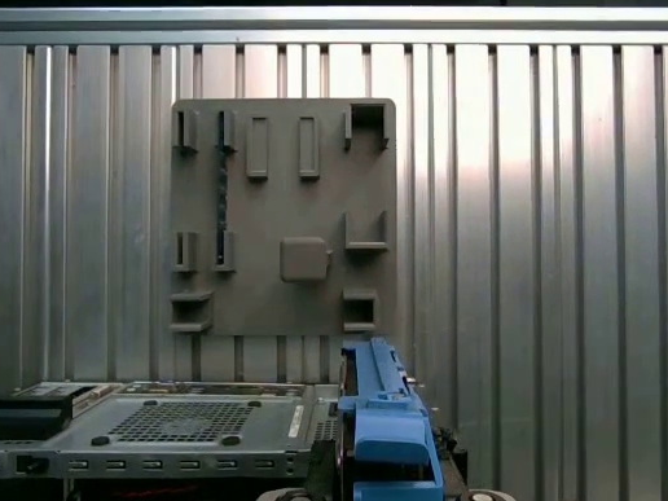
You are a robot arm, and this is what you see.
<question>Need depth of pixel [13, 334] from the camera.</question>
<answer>48.1 cm</answer>
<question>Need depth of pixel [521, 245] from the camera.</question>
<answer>47.1 cm</answer>
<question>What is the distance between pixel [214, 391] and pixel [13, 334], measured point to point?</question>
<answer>20.6 cm</answer>
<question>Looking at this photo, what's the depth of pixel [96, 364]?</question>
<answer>47.8 cm</answer>
